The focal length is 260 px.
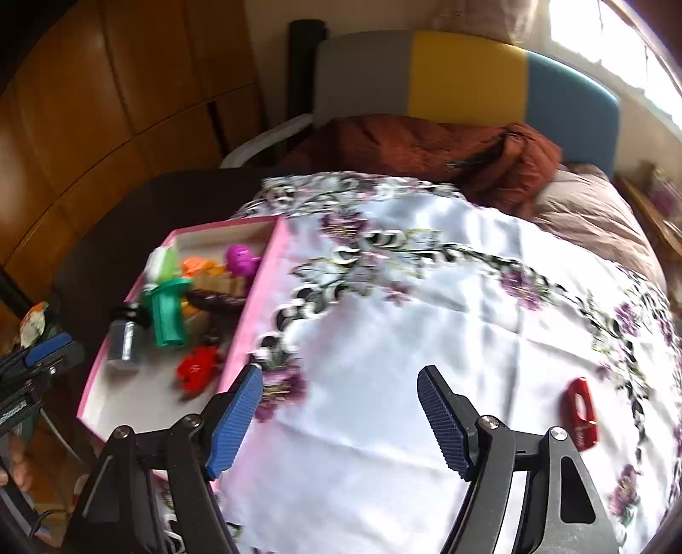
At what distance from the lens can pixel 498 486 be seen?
0.04 meters

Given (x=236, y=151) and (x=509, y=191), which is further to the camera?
(x=236, y=151)

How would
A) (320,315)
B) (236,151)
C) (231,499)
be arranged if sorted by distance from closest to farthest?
(231,499) → (320,315) → (236,151)

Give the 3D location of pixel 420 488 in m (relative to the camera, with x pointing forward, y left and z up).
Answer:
(0.144, -0.057, -0.135)

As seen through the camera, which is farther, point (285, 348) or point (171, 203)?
point (171, 203)

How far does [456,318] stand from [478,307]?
0.03m

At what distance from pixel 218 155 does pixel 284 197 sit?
0.99 meters

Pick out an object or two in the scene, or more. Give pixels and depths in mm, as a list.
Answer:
- floral cloth [384, 333]: 224 mm
- brown quilt [448, 145]: 517 mm

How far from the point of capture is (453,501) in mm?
132

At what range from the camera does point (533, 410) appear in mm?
165

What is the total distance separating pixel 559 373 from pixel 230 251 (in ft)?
1.15

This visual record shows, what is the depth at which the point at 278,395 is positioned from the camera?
19.8 cm

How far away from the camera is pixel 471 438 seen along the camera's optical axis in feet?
0.21

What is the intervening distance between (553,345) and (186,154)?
4.258 feet

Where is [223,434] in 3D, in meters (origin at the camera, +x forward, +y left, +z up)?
(0.065, 0.035, -0.041)

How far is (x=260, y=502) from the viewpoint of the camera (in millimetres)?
142

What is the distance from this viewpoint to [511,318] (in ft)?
0.73

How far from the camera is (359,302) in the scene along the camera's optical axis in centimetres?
24.4
